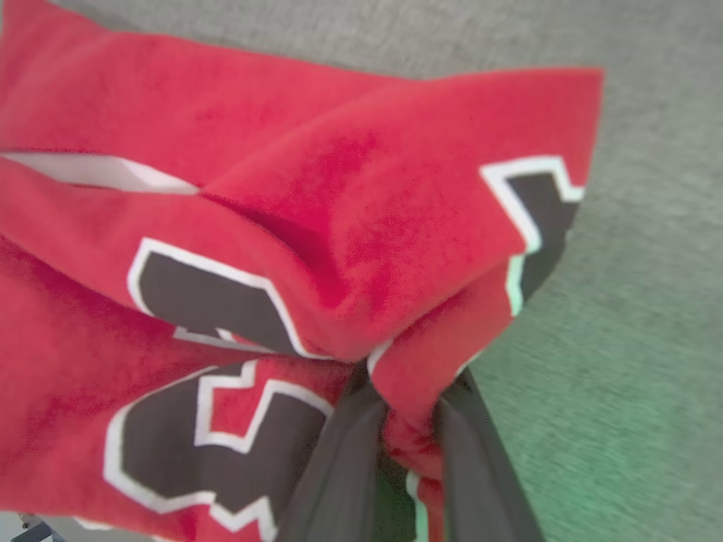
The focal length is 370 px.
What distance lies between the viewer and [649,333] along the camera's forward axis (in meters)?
0.087

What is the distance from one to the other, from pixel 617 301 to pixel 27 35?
19.6 cm

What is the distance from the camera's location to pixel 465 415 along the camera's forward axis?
6.7 centimetres

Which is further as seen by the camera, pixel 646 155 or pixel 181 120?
pixel 181 120

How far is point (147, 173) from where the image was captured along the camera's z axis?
111 mm

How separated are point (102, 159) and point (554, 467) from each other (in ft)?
0.512

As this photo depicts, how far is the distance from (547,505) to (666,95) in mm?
113

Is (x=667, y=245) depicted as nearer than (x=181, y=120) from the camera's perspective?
Yes

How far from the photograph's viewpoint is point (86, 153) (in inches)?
4.58

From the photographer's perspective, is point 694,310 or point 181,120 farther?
point 181,120

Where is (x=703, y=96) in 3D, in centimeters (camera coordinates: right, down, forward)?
(8.2, -4.2, 7.9)

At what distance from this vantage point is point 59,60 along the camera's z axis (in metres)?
0.118

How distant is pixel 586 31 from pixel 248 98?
0.089 meters

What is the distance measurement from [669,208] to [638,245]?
0.012 meters

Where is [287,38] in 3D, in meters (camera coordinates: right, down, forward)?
(-0.021, -0.066, 0.107)

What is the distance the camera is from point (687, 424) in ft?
0.285

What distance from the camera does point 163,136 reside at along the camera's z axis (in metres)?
0.110

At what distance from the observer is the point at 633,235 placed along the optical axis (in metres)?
0.086

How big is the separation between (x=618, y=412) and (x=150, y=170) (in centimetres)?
14.4

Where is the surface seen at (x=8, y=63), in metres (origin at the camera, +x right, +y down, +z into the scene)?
(-0.116, -0.068, 0.127)

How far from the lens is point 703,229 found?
3.22 inches
